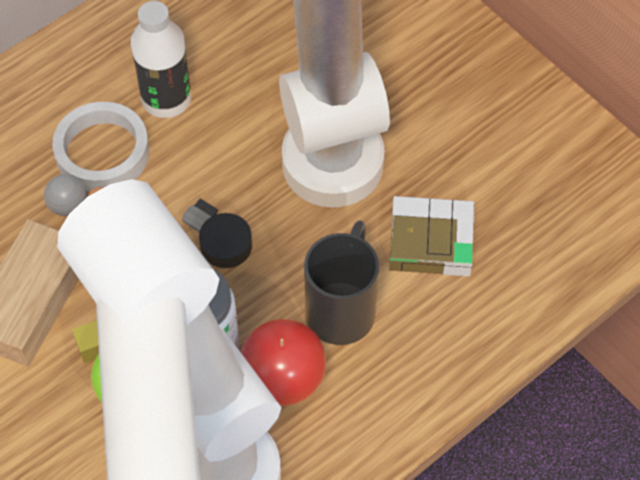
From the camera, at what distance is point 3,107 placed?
155.4cm

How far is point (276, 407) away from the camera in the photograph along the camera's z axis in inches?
46.09

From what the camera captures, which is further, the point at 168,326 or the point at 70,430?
the point at 70,430

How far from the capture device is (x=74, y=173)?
1.484 meters

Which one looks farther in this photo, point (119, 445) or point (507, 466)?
point (507, 466)

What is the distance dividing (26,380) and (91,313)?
92mm

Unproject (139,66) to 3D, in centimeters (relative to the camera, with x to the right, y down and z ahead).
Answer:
(-18.5, -17.8, 148.1)

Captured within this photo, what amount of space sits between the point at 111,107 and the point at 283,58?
199 millimetres

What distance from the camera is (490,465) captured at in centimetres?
209.7

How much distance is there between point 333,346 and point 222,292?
15.3 centimetres

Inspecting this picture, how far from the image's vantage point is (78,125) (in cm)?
152.8

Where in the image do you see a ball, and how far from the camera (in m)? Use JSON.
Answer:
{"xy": [64, 194], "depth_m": 1.452}

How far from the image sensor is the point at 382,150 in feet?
4.881

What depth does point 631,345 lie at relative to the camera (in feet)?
6.688

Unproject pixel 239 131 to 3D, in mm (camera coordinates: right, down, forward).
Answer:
(-86, -115, 1539)

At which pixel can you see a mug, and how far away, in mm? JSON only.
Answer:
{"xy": [341, 276], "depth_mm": 1431}

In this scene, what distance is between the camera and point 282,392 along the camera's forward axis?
4.368ft

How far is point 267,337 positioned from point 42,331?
0.230m

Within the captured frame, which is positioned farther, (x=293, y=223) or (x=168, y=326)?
(x=293, y=223)
